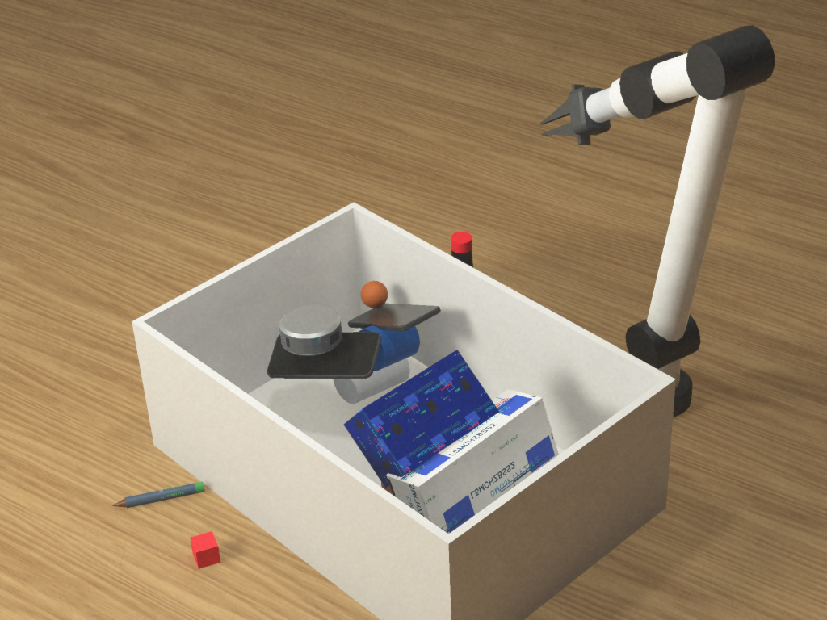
Let me know the depth of pixel (168, 403). Reply in plain English. Answer: The distance from the camera to pixel (168, 403) is 2.17 m.
Please tell me the depth of the phone at (330, 363) as seen from the camera. Reply in plain English. Answer: The phone at (330, 363) has a depth from the camera of 2.21 m.
Distance of the ball at (374, 294) from camera < 5 m? Answer: Yes.
I want to know how far the can at (310, 330) is from the camera. Reply in plain English. Answer: Judging by eye, the can at (310, 330) is 2.18 m from the camera.
How much distance separates the camera from the box at (421, 417)? Reply in plain English. Answer: Judging by eye, the box at (421, 417) is 1.98 m from the camera.
How far is the phone at (330, 363) to the box at (421, 417)? Reply in plain English. Answer: The direct distance between the phone at (330, 363) and the box at (421, 417) works out to 0.26 m.
Tell me the distance from the camera to pixel (665, 385). Reply in plain English. Answer: The range from the camera to pixel (665, 385) is 1.99 m.
Please determine whether pixel (771, 101) is closer to the camera than pixel (111, 492). Answer: No.
